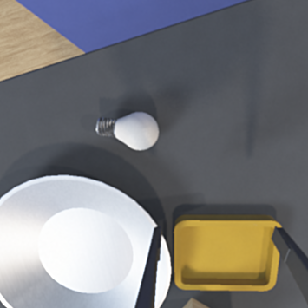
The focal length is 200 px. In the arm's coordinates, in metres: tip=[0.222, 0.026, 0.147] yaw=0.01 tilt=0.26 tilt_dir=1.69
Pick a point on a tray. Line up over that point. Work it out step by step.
Tray: at (225, 252)
Spot straight below the gripper: (206, 202)
Gap right in the picture ≈ 0.020 m
Gap up in the picture ≈ -0.048 m
Picture right, in the arm's axes = (cos(yaw), sin(yaw)) = (cos(0.01), sin(0.01)) = (1.000, 0.010)
Picture up, in the arm's axes = (-sin(yaw), cos(yaw)) = (-0.010, 1.000)
Move = gap right · picture right + gap up · picture up = 0.020 · (1.000, 0.010) + (-0.048) · (-0.010, 1.000) = (0.020, -0.048) m
New position = tip + move = (0.222, 0.026) + (0.020, -0.048) = (0.242, -0.022) m
Length of the move = √(0.020² + (-0.048)²) = 0.052 m
Lined up before the move (within 0.02 m)? 0.052 ≥ 0.02, so no
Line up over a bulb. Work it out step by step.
Bulb: at (131, 129)
Spot straight below the gripper: (206, 202)
Gap right in the picture ≈ -0.058 m
Gap up in the picture ≈ 0.064 m
Picture right, in the arm's axes = (cos(yaw), sin(yaw)) = (cos(0.01), sin(0.01)) = (1.000, 0.010)
Picture up, in the arm's axes = (-sin(yaw), cos(yaw)) = (-0.010, 1.000)
Move = gap right · picture right + gap up · picture up = -0.058 · (1.000, 0.010) + 0.064 · (-0.010, 1.000) = (-0.059, 0.063) m
New position = tip + move = (0.222, 0.026) + (-0.059, 0.063) = (0.163, 0.089) m
Length of the move = √((-0.059)² + 0.063²) = 0.086 m
Lined up before the move (within 0.02 m)? 0.086 ≥ 0.02, so no
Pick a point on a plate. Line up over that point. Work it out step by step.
Plate: at (70, 256)
Spot straight below the gripper: (206, 202)
Gap right in the picture ≈ -0.127 m
Gap up in the picture ≈ -0.056 m
Picture right, in the arm's axes = (cos(yaw), sin(yaw)) = (cos(0.01), sin(0.01)) = (1.000, 0.010)
Picture up, in the arm's axes = (-sin(yaw), cos(yaw)) = (-0.010, 1.000)
Move = gap right · picture right + gap up · picture up = -0.127 · (1.000, 0.010) + (-0.056) · (-0.010, 1.000) = (-0.126, -0.057) m
New position = tip + move = (0.222, 0.026) + (-0.126, -0.057) = (0.096, -0.031) m
Length of the move = √((-0.126)² + (-0.057)²) = 0.138 m
Lined up before the move (within 0.02 m)? 0.138 ≥ 0.02, so no
